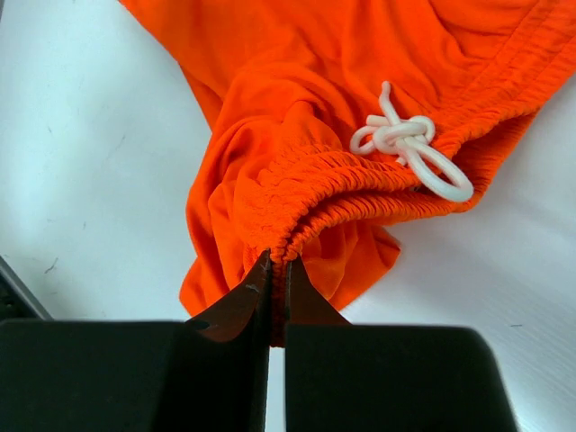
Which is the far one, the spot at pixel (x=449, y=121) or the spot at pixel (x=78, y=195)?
The spot at pixel (x=78, y=195)
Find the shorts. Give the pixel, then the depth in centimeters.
(x=297, y=81), 28.5 centimetres
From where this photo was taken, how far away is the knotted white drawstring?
21.9 centimetres
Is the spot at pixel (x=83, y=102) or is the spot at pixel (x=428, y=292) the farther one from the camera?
The spot at pixel (x=83, y=102)
